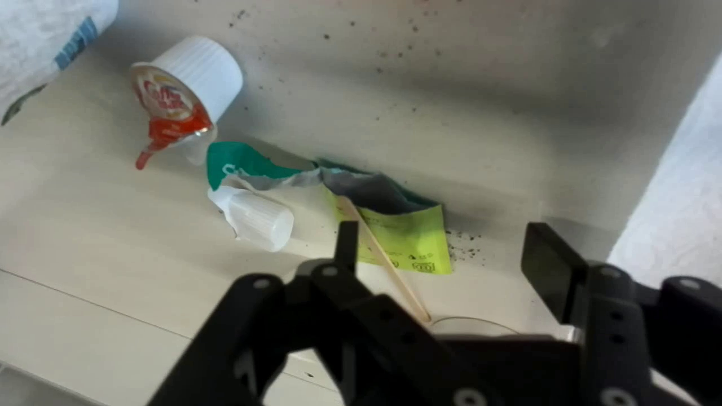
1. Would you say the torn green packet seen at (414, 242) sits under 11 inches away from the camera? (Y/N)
Y.
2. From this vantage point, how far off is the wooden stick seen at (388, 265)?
8.8 inches.
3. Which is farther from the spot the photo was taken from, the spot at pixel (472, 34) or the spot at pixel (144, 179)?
The spot at pixel (144, 179).
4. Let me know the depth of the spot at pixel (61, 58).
5.5 inches.
